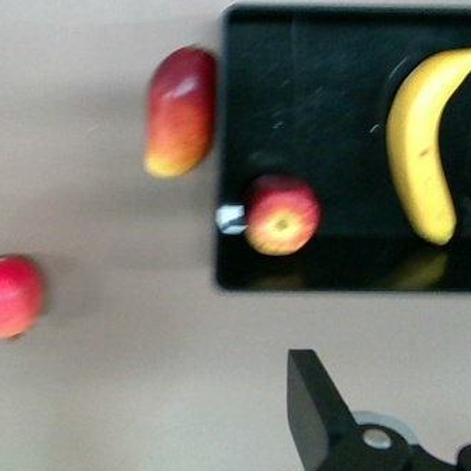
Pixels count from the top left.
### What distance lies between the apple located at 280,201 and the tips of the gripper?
The fingertips are 337mm from the apple located at 280,201.

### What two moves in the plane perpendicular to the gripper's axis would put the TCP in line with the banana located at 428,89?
In the end effector's frame, pointing the fingers straight at the banana located at 428,89 calls for a shift of 241mm to the right and 95mm up.

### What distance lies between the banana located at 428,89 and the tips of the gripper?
The fingertips are 414mm from the banana located at 428,89.

